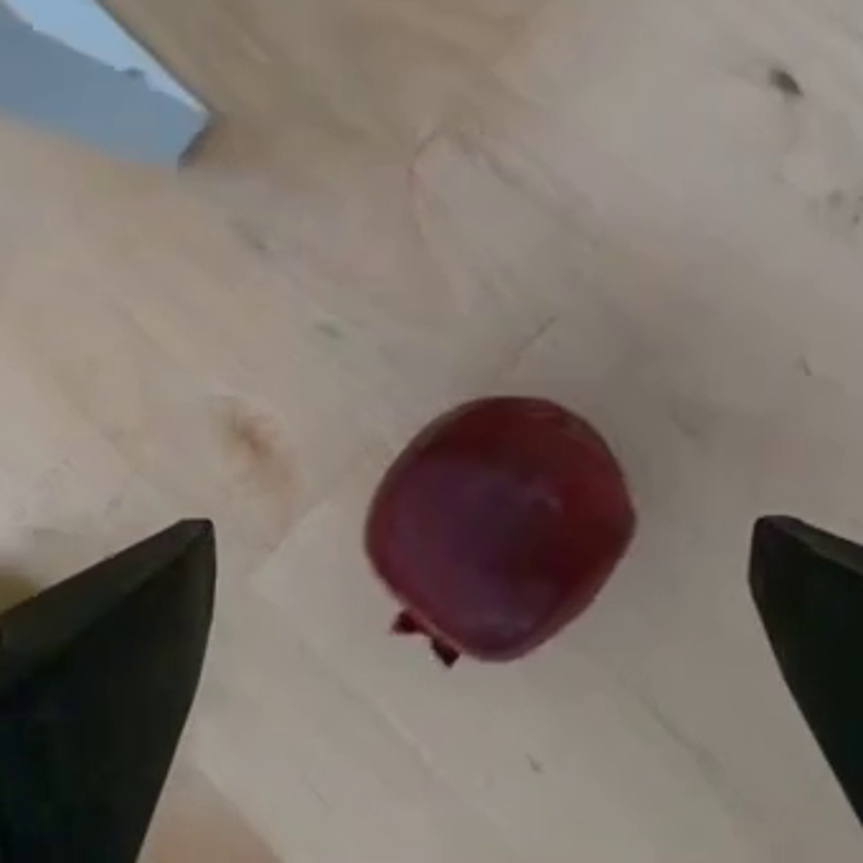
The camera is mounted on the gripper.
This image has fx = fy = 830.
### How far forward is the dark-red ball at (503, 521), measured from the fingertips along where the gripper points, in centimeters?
About 2.4 centimeters along the axis.

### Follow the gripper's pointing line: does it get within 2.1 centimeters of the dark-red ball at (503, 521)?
yes

